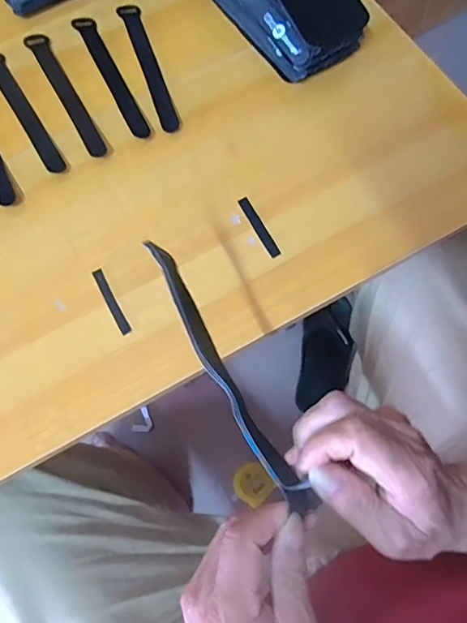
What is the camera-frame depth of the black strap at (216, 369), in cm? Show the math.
Edges: (144, 242), (308, 512)
True span across the line of sight ~ 19.6 cm
Span in the image = sqrt((308 - 144)**2 + (512 - 242)**2) = 316 px
Focal length ~ 480 px
Depth = focal length * true span / span in the image = 480 * 19.6 / 316 = 29.8 cm
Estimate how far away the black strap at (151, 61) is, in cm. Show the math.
Edges: (125, 5), (175, 132)
True span across the line of sight ~ 15.0 cm
Span in the image = sqrt((175 - 125)**2 + (132 - 5)**2) = 136 px
Depth = focal length * true span / span in the image = 480 * 15.0 / 136 = 52.9 cm
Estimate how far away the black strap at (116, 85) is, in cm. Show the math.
Edges: (80, 18), (146, 137)
True span across the line of sight ~ 15.0 cm
Span in the image = sqrt((146 - 80)**2 + (137 - 18)**2) = 136 px
Depth = focal length * true span / span in the image = 480 * 15.0 / 136 = 52.9 cm
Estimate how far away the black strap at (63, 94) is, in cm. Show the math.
Edges: (33, 35), (104, 155)
True span across the line of sight ~ 15.2 cm
Span in the image = sqrt((104 - 33)**2 + (155 - 35)**2) = 139 px
Depth = focal length * true span / span in the image = 480 * 15.2 / 139 = 52.5 cm
